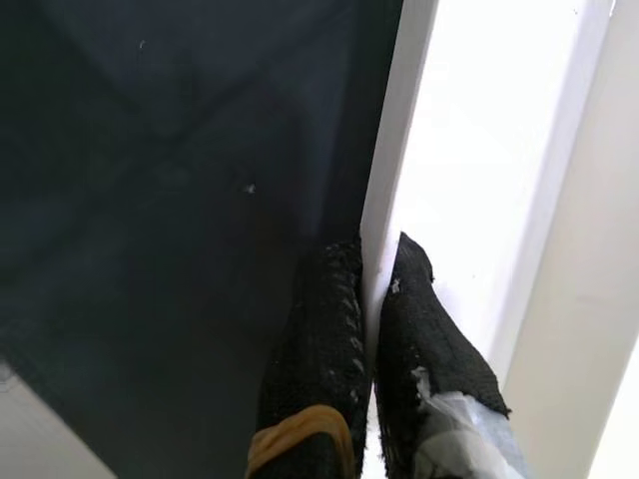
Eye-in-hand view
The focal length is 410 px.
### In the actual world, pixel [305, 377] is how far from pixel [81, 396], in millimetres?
193

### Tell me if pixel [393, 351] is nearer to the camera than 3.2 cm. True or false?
false

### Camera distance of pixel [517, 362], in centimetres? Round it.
16

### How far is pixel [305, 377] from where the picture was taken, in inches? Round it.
2

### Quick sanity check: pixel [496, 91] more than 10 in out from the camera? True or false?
false

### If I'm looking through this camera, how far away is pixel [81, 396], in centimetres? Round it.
20

